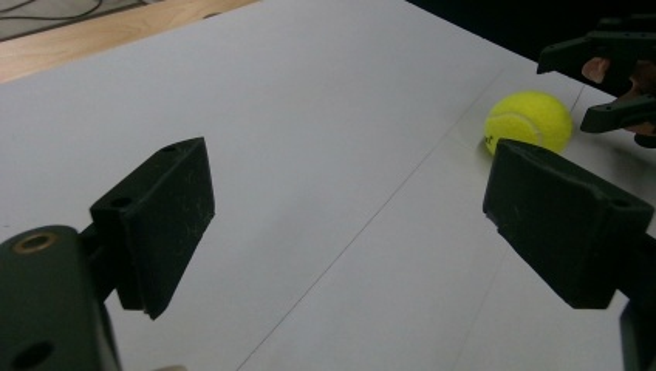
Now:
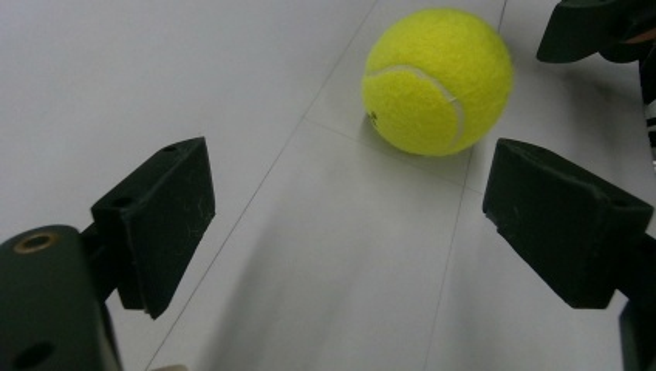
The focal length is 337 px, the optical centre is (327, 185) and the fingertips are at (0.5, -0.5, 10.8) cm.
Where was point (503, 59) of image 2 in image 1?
[567, 120]
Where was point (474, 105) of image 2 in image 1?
[548, 137]
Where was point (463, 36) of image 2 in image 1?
[547, 105]
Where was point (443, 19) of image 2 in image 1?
[538, 95]
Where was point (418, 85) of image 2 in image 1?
[521, 123]
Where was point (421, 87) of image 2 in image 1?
[522, 124]
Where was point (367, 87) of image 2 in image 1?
[489, 122]
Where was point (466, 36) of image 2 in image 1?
[549, 105]
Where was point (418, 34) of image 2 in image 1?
[524, 100]
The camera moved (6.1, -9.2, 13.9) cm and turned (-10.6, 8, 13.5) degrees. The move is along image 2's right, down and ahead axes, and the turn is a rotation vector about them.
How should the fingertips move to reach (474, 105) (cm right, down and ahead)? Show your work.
Same point in image 1: (548, 137)
Lens distortion: small
With the camera's turn undone = (548, 137) rotated by (10.6, -8, -13.5) degrees = (473, 33)
Parallax in y = 33 - 105 = -72 px
Pixels from centre = 33 - 185 = -152 px
Depth = (focal length × move down - pixels from centre × move ahead) / parallax = (337 × (-9.2) - (-152) × 13.9) / (-72) = (-3100.4 - (-2112.8)) / (-72) = -987.6 / (-72) = 13.7 cm
Right of the camera = (x - centre x) × depth / focal length = (474 - 327) × 13.7 / 337 = 6.0 cm
Down from the camera = (y - centre y) × depth / focal length = (105 - 185) × 13.7 / 337 = -3.3 cm
From the fingertips = (right, down, depth) - fingertips = (6.0, -3.3, 13.7) - (0.5, -0.5, 10.8) = (5.5, -2.8, 2.9) cm
If I closed now, would that point be between the fingertips? no
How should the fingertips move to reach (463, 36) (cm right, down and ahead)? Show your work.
Same point in image 1: (547, 105)
Lens distortion: small
With the camera's turn undone = (547, 105) rotated by (10.6, -8, -13.5) degrees = (468, -1)
Parallax in y = -1 - 36 = -37 px
Pixels from centre = -1 - 185 = -186 px
Depth = (focal length × move down - pixels from centre × move ahead) / parallax = (337 × (-9.2) - (-186) × 13.9) / (-37) = (-3100.4 - (-2585.4)) / (-37) = -515 / (-37) = 13.9 cm
Right of the camera = (x - centre x) × depth / focal length = (463 - 327) × 13.9 / 337 = 5.6 cm
Down from the camera = (y - centre y) × depth / focal length = (36 - 185) × 13.9 / 337 = -6.1 cm
From the fingertips = (right, down, depth) - fingertips = (5.6, -6.1, 13.9) - (0.5, -0.5, 10.8) = (5.1, -5.6, 3.1) cm
If I closed now, would that point be between the fingertips? no
